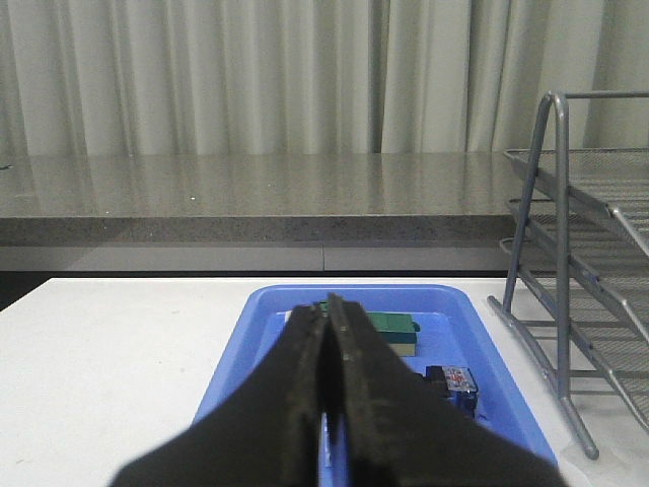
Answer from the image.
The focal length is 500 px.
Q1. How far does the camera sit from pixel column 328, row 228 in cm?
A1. 73.0

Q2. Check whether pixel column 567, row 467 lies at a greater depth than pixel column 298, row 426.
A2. yes

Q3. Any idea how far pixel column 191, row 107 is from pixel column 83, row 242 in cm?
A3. 58.0

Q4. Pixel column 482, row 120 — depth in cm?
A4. 118.8

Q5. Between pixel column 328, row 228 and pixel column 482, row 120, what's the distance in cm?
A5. 63.9

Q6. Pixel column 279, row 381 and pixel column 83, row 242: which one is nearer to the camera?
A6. pixel column 279, row 381

